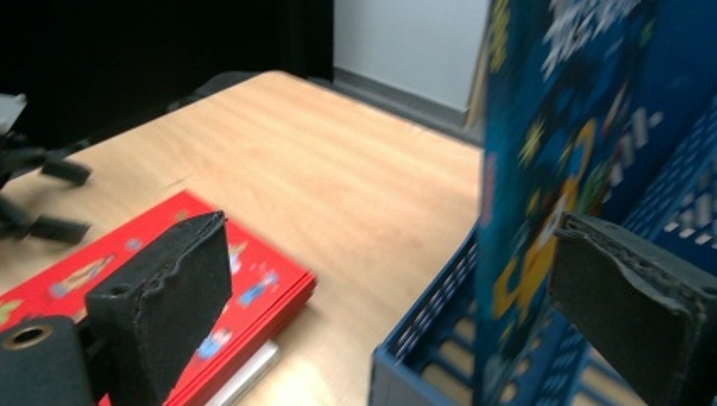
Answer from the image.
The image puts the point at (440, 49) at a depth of 150.5 cm.
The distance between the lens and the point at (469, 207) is 39.3 cm.
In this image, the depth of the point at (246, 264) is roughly 28.8 cm.
